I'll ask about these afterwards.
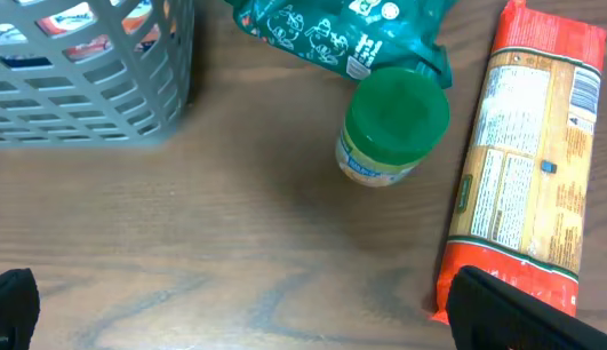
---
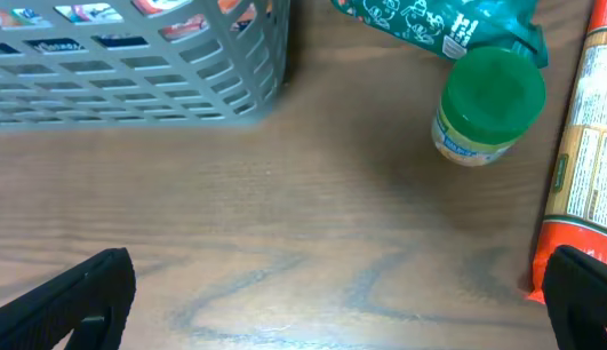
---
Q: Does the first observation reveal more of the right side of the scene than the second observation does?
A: yes
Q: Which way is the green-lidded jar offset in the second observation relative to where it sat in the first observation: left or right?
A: right
